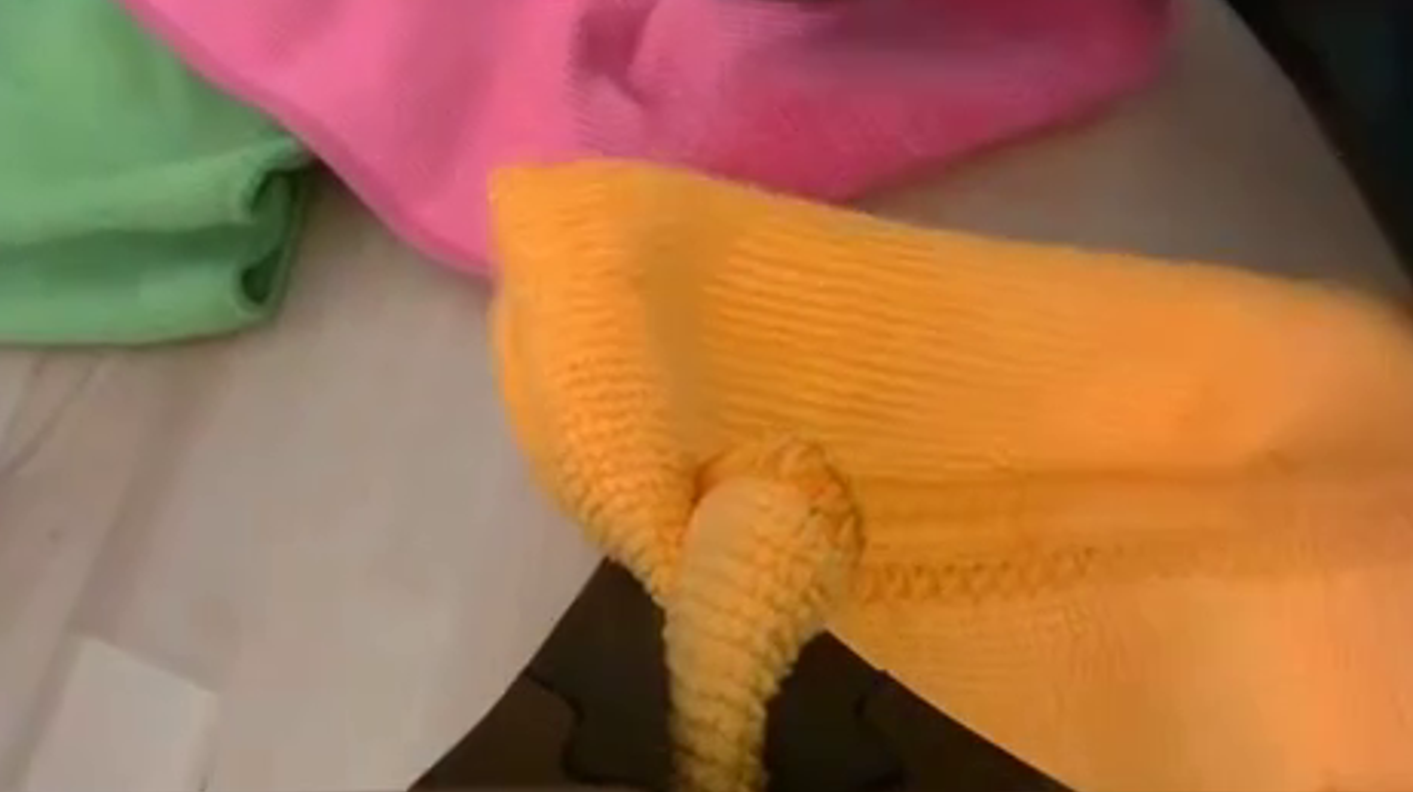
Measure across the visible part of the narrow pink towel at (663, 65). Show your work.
Physical span ~ 19.8 cm
Edges: (194, 65), (1154, 65)
Apparent span = 1154 - 194 = 960 px
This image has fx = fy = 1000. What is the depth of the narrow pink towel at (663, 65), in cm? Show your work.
Distance from the camera = focal length * physical span / apparent span = 1000 * 19.8 / 960 = 20.6 cm
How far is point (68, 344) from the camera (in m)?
0.246
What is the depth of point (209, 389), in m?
0.225
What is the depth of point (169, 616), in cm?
21.0
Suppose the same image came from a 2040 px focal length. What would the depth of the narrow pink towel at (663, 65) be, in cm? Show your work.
Distance from the camera = focal length * physical span / apparent span = 2040 * 19.8 / 960 = 42.1 cm
